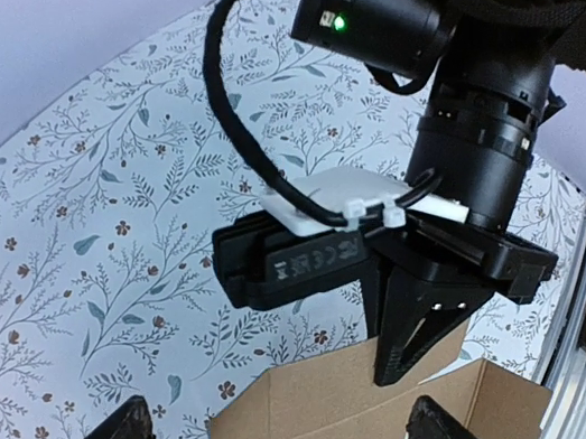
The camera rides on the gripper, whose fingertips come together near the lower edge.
fingertip move to the box at pixel column 313, row 430 (millimeters):
18 to the right / 93 down / 60 forward
